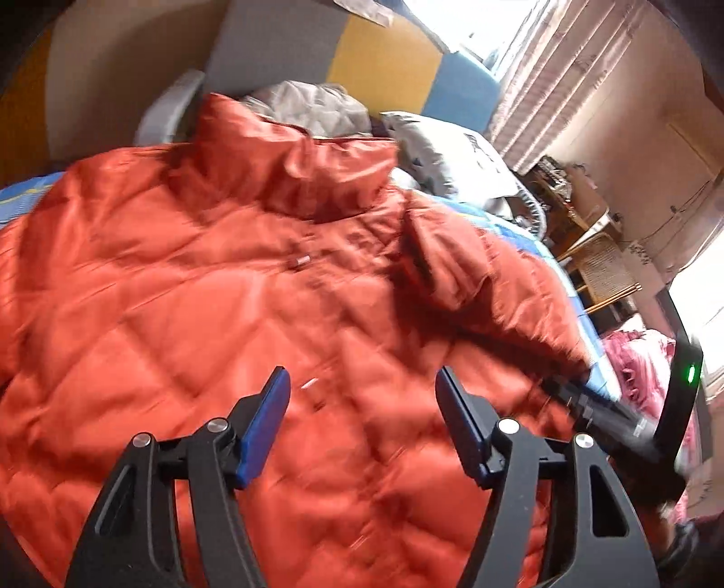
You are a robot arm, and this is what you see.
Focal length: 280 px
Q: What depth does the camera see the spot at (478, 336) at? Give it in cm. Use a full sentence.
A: The z-distance from the camera to the spot at (478, 336) is 21.0cm.
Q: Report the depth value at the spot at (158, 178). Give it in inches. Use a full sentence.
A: The spot at (158, 178) is at a depth of 6.7in.
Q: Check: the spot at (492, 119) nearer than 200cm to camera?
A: Yes.
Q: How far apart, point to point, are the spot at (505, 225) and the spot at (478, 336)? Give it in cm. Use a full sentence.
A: Measured point to point, the spot at (505, 225) and the spot at (478, 336) are 39.4cm apart.
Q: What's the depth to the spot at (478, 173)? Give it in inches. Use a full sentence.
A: From the lens, the spot at (478, 173) is about 26.9in away.
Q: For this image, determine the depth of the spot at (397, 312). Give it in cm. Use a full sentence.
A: In camera coordinates, the spot at (397, 312) has a depth of 20.4cm.
